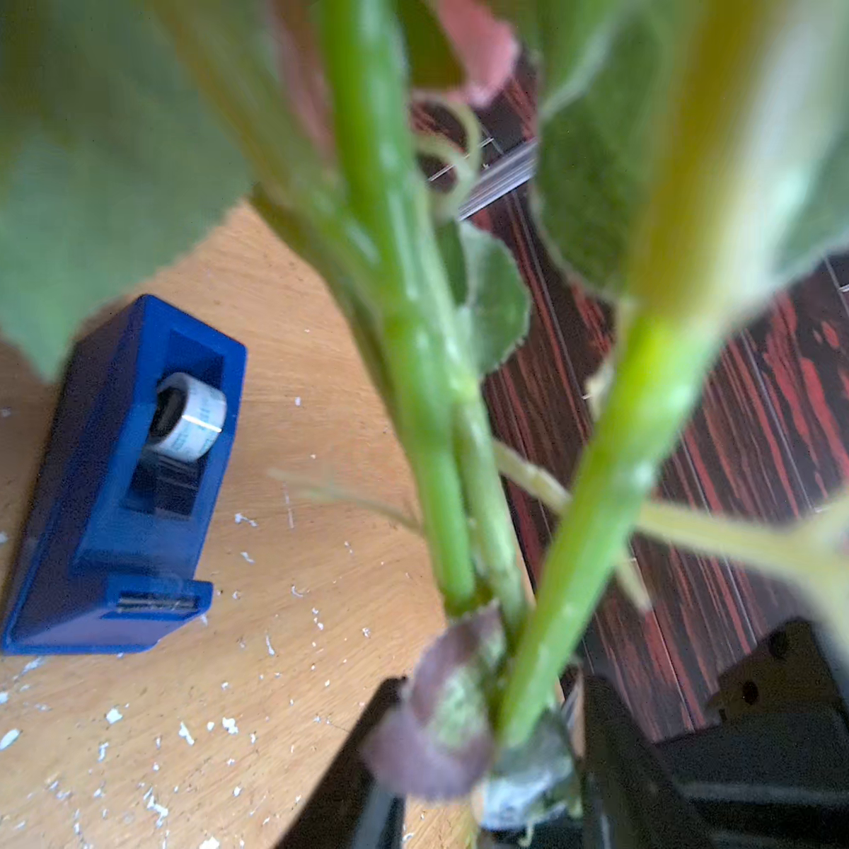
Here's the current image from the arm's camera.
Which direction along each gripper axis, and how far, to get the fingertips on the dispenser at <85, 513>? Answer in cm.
left 16.7, down 3.2 and forward 10.0
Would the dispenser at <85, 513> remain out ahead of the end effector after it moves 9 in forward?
No
